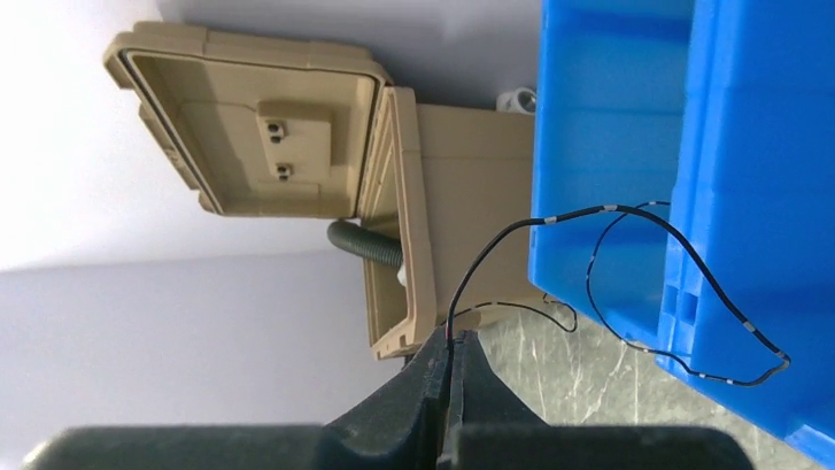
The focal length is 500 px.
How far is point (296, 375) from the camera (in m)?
1.053
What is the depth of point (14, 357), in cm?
92.7
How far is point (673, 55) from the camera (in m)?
0.325
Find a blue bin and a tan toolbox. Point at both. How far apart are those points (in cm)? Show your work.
Blue bin: pixel (758, 112), depth: about 17.9 cm
Tan toolbox: pixel (288, 131), depth: about 60.1 cm
Difference across the image: about 34.7 cm
Depth difference = 60.1 - 17.9 = 42.2 cm
Total distance = sqrt(difference across the image^2 + depth difference^2) = sqrt(34.7^2 + 42.2^2) = 54.6 cm
